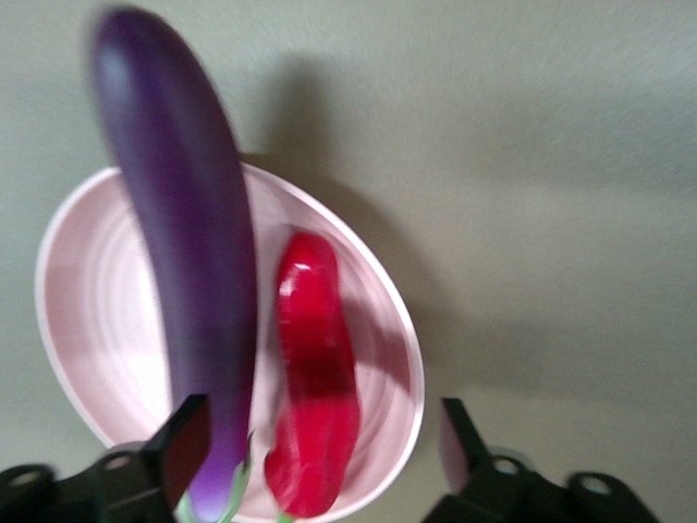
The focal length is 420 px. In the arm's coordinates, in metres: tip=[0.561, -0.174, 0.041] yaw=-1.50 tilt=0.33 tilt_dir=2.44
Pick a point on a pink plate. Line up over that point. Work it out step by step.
Pink plate: pixel (77, 316)
Spot straight below the gripper: (330, 413)
Error right in the picture ≈ -0.145 m
Error up in the picture ≈ 0.019 m
Picture right, in the arm's axes = (cos(yaw), sin(yaw)) = (cos(-1.50), sin(-1.50)) = (0.071, -0.997)
Picture up, in the arm's axes = (-sin(yaw), cos(yaw)) = (0.997, 0.071)
Move = error right * picture right + error up * picture up = -0.145 * (0.071, -0.997) + 0.019 * (0.997, 0.071) = (0.009, 0.146) m
New position = tip + move = (0.561, -0.174) + (0.009, 0.146) = (0.570, -0.028) m
Length of the move = sqrt(0.009^2 + 0.146^2) = 0.146 m
Lined up to begin with (within 0.02 m)? 0.146 >= 0.02, so no
